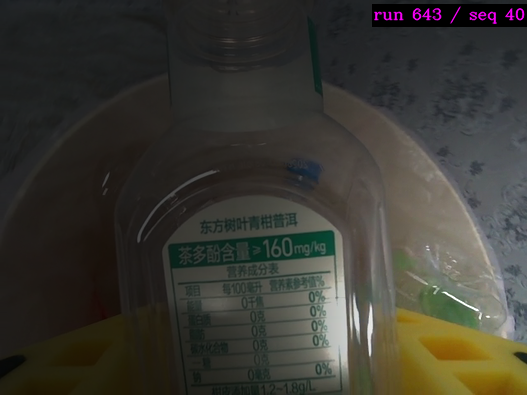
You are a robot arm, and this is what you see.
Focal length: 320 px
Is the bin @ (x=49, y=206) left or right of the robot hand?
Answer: left
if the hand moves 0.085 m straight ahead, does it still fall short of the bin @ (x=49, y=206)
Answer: no
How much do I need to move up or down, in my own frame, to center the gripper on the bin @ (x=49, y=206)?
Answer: 0.004 m up
